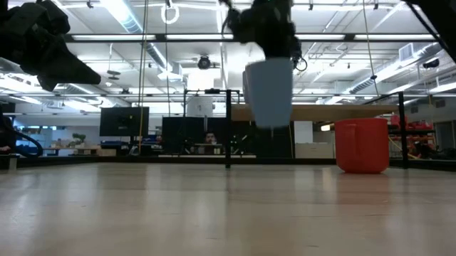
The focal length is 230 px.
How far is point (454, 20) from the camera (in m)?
0.38
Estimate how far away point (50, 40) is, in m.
0.34
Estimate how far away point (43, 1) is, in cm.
36.2
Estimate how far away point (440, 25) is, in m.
0.40
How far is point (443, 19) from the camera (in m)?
0.39
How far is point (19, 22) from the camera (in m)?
0.28
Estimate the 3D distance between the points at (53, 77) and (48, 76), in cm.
0.7
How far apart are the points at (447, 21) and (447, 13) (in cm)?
1.3
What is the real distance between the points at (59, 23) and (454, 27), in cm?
65.2
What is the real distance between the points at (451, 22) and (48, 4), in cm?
65.0
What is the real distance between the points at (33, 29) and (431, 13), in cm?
61.3
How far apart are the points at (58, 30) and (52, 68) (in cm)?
9.8
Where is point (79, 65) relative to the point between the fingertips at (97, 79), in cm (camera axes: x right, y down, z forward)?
-1.6, -1.8, -2.4
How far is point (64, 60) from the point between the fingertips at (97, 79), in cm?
5.2
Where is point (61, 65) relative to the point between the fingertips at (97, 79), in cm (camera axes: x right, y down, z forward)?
-3.3, -1.2, -4.1
